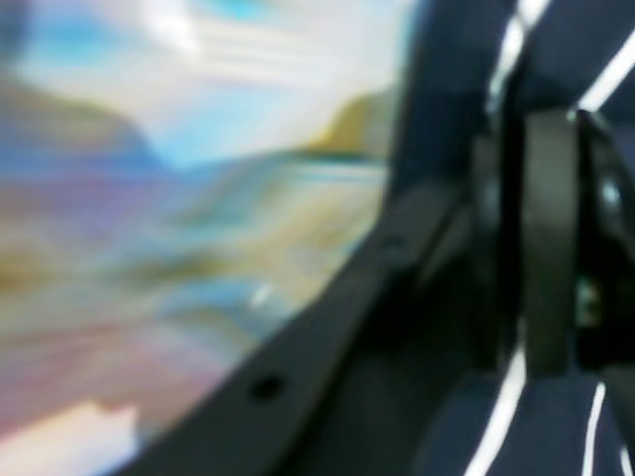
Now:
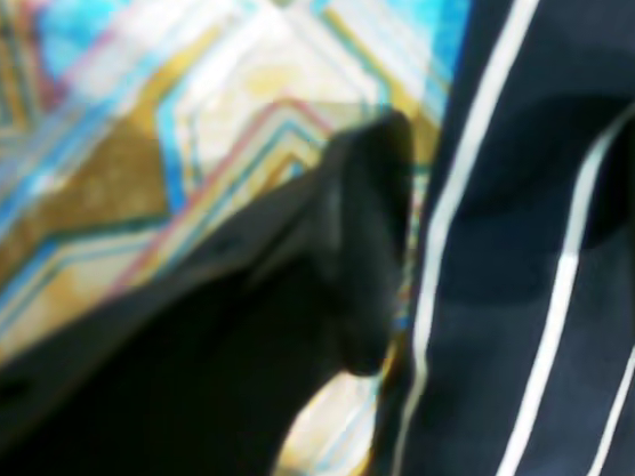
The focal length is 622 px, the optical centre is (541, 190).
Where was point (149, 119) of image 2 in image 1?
moved
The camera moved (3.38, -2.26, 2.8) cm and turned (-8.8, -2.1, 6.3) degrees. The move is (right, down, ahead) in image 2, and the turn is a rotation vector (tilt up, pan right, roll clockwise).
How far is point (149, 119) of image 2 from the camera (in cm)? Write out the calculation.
In image 1: it moved, so can't triangulate
Depth by eye ~ 8.2 cm
